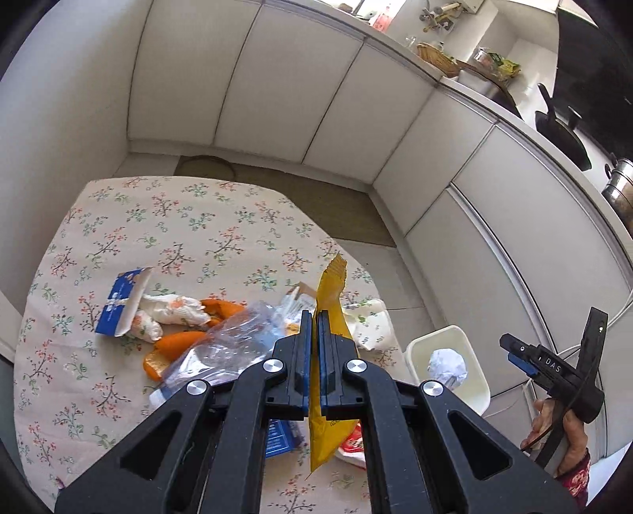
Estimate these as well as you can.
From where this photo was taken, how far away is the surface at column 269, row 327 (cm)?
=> 29.0 centimeters
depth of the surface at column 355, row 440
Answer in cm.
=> 22.9 centimeters
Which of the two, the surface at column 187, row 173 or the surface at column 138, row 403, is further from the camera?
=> The surface at column 187, row 173
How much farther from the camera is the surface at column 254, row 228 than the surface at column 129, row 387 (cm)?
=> 23.4 centimeters
